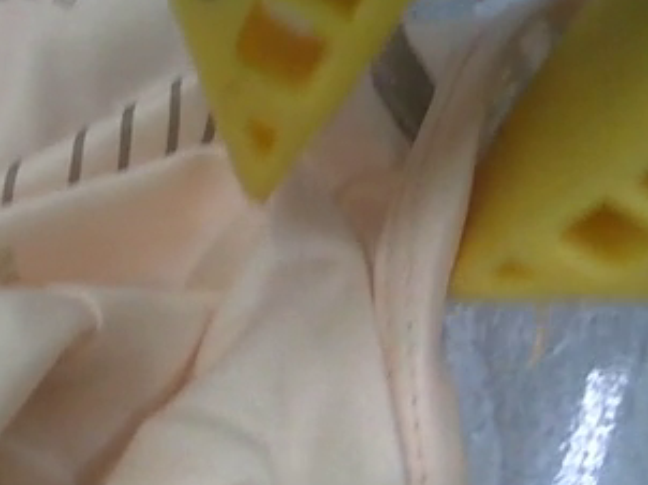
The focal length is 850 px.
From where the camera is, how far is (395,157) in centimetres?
14.1

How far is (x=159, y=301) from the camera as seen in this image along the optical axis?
0.13 metres

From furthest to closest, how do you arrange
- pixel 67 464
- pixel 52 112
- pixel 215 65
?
pixel 52 112 > pixel 67 464 > pixel 215 65

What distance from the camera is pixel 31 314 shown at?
0.11 m

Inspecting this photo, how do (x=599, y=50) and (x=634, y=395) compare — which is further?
(x=634, y=395)

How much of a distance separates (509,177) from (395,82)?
0.03 metres

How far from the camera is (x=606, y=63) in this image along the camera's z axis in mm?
114

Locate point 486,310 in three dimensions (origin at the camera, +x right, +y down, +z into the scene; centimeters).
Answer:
(3.3, 1.4, 18.1)

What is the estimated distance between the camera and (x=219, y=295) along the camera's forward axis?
136mm

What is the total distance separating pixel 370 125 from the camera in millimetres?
144

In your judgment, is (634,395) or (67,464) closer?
(67,464)

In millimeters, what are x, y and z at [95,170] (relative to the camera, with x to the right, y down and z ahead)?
(-40, -12, 143)

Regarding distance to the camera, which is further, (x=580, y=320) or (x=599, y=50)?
(x=580, y=320)

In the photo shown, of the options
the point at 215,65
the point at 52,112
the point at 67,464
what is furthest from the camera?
the point at 52,112

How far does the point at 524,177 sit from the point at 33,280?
0.08 meters

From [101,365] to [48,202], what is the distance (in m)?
0.03

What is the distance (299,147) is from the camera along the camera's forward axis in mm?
111

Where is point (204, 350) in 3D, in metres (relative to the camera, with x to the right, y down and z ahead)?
(-0.018, 0.017, 0.127)

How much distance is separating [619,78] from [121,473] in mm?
82

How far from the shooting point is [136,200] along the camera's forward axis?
0.14 metres

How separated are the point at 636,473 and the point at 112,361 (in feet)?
0.35

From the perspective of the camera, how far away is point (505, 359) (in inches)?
6.99
